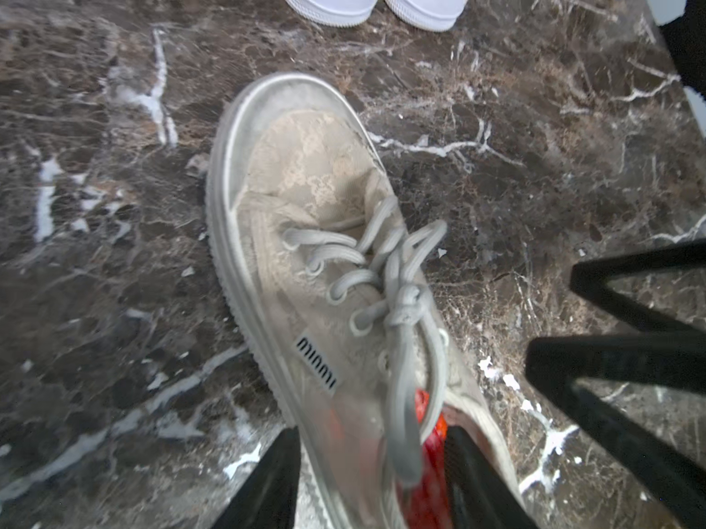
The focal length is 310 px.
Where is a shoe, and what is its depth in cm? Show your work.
Position in the image: (318, 256)
Edges: (260, 79), (422, 469)
Span in pixels = √((422 - 260)² + (469 - 79)²) = 422 px
Real span ≈ 16.1 cm
Depth = focal length · real span / span in pixels = 310 · 16.1 / 422 = 11.8 cm
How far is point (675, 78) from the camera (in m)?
0.425
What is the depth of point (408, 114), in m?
0.240
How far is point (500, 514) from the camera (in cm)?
6.2
